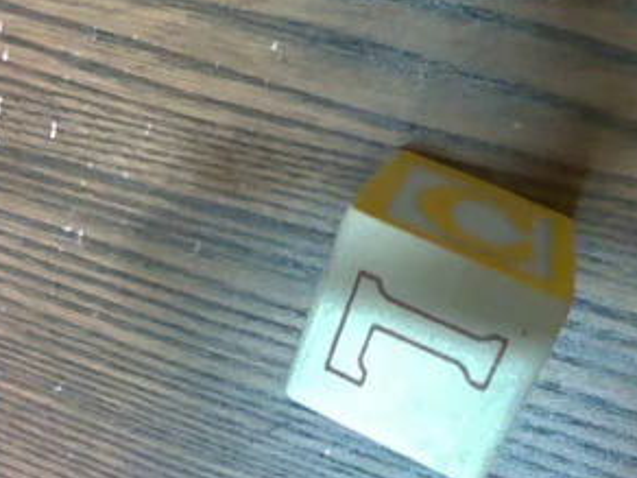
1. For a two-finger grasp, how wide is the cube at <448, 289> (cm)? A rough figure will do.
3 cm, roughly.
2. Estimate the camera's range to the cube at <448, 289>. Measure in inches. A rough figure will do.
Depth: 3 in.
